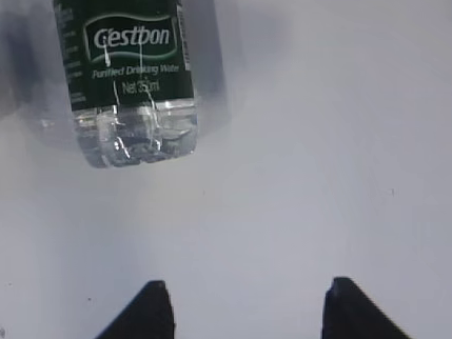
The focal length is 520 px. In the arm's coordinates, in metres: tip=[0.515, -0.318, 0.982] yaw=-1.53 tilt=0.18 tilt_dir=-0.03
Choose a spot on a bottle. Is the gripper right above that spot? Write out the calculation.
Bottle: pixel (118, 11)
Spot straight below the gripper: (235, 150)
Gap right in the image ≈ -0.052 m
Gap up in the image ≈ 0.072 m
Image right, in the arm's axes = (cos(yaw), sin(yaw)) = (cos(-1.53), sin(-1.53)) = (0.041, -0.999)
Image up, in the arm's axes = (-sin(yaw), cos(yaw)) = (0.999, 0.041)
Move = gap right × image right + gap up × image up = -0.052 × (0.041, -0.999) + 0.072 × (0.999, 0.041) = (0.070, 0.055) m
Target = tip + move = (0.515, -0.318) + (0.070, 0.055) = (0.585, -0.263) m
Length of the move = √(0.070² + 0.055²) = 0.089 m
Lined up (within 0.02 m)? 0.089 ≥ 0.02, so no
